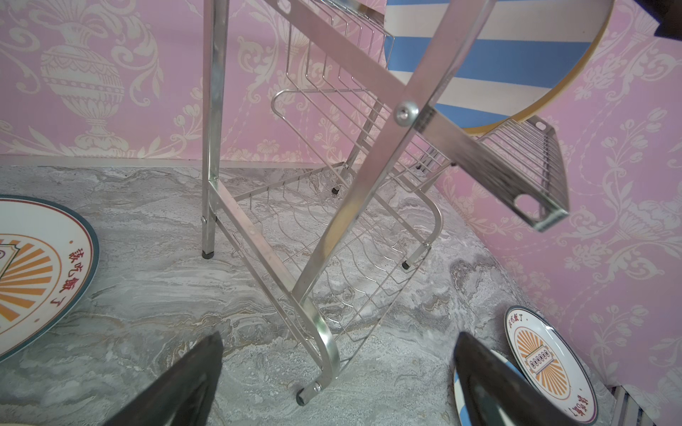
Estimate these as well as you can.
| the dish rack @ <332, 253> horizontal offset from tool tip | 0.4 centimetres left |
| fingertip approach offset of the cream plate @ <62, 253> | 17.0 centimetres |
| the cream plate @ <62, 253> side relative to gripper (left/right) | left |
